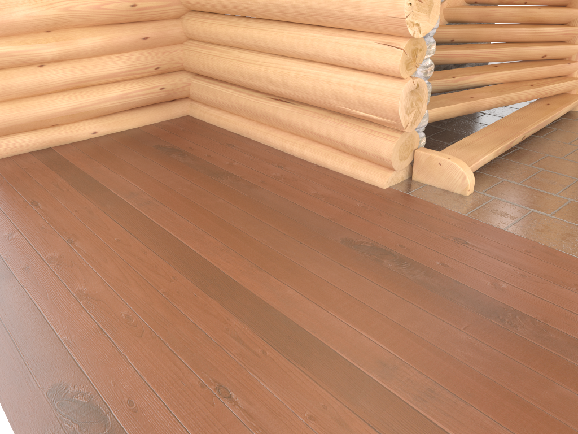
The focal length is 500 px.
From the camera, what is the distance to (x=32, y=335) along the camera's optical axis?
8.60 ft

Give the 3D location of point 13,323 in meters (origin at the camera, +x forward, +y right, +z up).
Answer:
(2.71, -1.49, -0.58)

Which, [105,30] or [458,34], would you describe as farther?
[458,34]

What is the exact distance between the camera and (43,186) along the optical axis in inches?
171

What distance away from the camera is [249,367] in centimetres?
239

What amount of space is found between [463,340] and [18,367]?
7.18 feet

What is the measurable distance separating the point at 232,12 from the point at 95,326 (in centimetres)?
351

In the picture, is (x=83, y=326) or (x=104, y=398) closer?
(x=104, y=398)

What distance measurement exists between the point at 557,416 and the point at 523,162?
2.98m

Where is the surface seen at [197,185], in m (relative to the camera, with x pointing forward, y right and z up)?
(4.27, -0.78, 0.27)

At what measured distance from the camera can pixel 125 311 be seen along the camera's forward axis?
278cm

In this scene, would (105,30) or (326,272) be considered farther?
(105,30)

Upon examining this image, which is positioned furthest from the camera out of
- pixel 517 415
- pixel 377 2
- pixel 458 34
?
pixel 458 34

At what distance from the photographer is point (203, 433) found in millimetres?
2063

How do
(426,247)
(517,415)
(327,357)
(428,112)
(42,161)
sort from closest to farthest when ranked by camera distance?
1. (517,415)
2. (327,357)
3. (426,247)
4. (428,112)
5. (42,161)

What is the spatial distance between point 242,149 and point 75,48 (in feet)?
6.41

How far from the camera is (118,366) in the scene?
241 centimetres

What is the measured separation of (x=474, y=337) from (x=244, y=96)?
3652 mm

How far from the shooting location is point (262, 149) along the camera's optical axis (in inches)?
198

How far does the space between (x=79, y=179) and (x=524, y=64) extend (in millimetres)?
4872

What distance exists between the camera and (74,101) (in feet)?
17.1

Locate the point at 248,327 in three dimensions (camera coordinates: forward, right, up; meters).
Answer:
(2.64, -0.21, -0.58)

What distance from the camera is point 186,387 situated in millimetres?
2286
